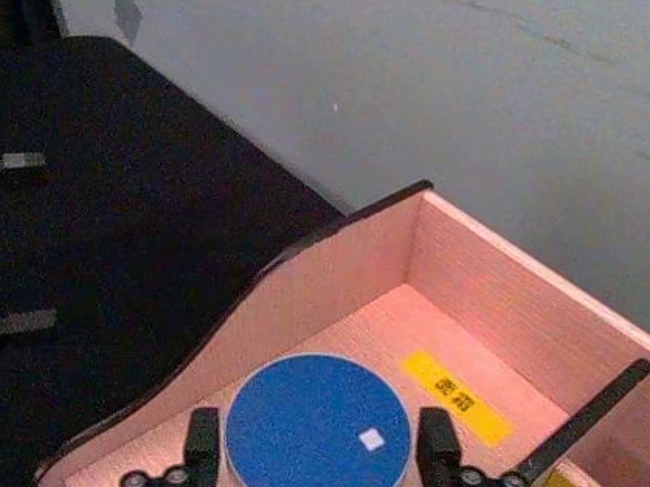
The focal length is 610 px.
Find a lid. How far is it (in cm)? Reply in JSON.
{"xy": [317, 430], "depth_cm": 15.3}
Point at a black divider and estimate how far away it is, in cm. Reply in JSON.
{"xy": [582, 416], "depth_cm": 18.5}
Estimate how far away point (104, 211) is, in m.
0.467
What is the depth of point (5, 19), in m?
0.782
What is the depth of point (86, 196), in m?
0.482
